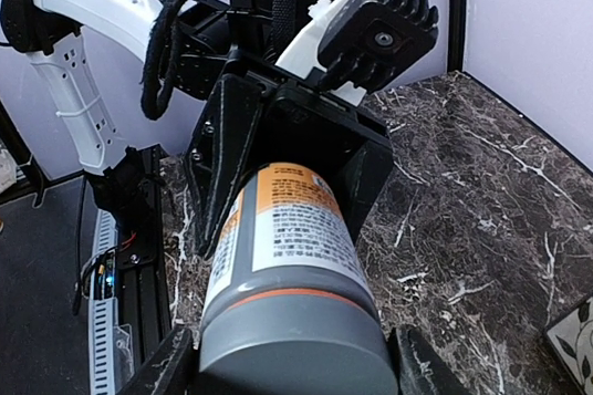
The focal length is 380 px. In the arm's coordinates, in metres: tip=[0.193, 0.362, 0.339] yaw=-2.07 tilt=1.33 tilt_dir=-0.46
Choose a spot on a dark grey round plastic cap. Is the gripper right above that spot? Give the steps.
Dark grey round plastic cap: pixel (293, 354)
Spot straight below the gripper: (295, 346)
Gap right in the image ≈ 0.002 m
Gap up in the image ≈ -0.010 m
Image right, in the arm's axes = (cos(yaw), sin(yaw)) = (cos(-2.07), sin(-2.07)) = (-0.479, -0.878)
Image up, in the arm's axes = (-sin(yaw), cos(yaw)) = (0.878, -0.479)
Move = gap right × image right + gap up × image up = 0.002 × (-0.479, -0.878) + (-0.010) × (0.878, -0.479) = (-0.010, 0.003) m
Target = tip + move = (0.193, 0.362) + (-0.010, 0.003) = (0.183, 0.365) m
Distance to move = √((-0.010)² + 0.003²) = 0.010 m
Lined up (within 0.02 m)? 0.010 < 0.02, so yes
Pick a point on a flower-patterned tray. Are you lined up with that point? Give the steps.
Flower-patterned tray: pixel (588, 351)
Spot straight below the gripper: (295, 346)
Gap right in the image ≈ 0.301 m
Gap up in the image ≈ 0.055 m
Image right, in the arm's axes = (cos(yaw), sin(yaw)) = (cos(-2.07), sin(-2.07)) = (-0.479, -0.878)
Image up, in the arm's axes = (-sin(yaw), cos(yaw)) = (0.878, -0.479)
Move = gap right × image right + gap up × image up = 0.301 × (-0.479, -0.878) + 0.055 × (0.878, -0.479) = (-0.096, -0.291) m
Target = tip + move = (0.193, 0.362) + (-0.096, -0.291) = (0.097, 0.071) m
Distance to move = √((-0.096)² + (-0.291)²) = 0.306 m
Lined up (within 0.02 m)? 0.306 ≥ 0.02, so no
